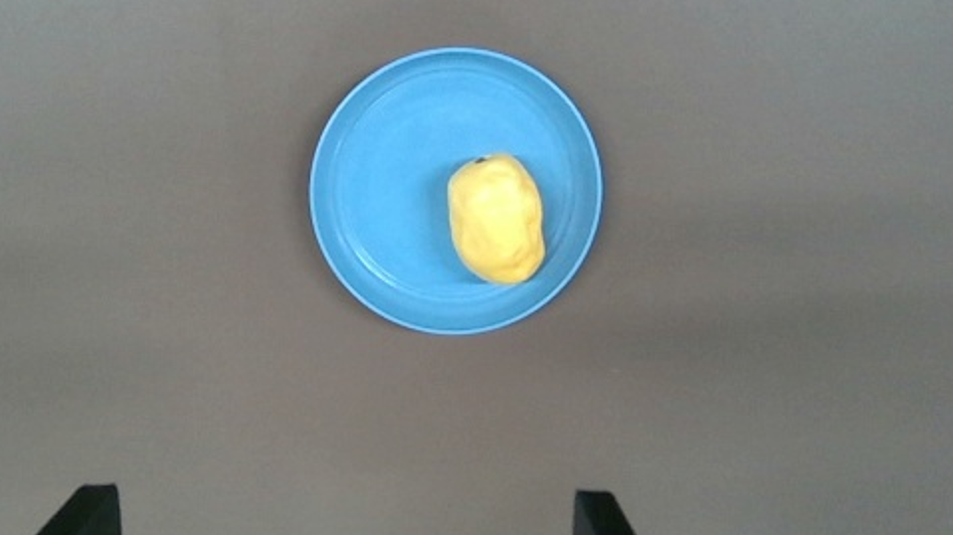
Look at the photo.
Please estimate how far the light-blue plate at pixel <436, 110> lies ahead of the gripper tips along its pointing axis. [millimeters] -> 383 millimeters
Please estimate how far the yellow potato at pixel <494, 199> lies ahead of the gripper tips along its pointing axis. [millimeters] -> 345 millimeters
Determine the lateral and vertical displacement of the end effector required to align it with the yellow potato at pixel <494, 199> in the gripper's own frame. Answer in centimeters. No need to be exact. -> right: 7 centimeters; up: 4 centimeters
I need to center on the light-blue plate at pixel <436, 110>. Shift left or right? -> right
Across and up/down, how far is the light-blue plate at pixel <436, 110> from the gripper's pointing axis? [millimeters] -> right: 36 millimeters; up: 97 millimeters
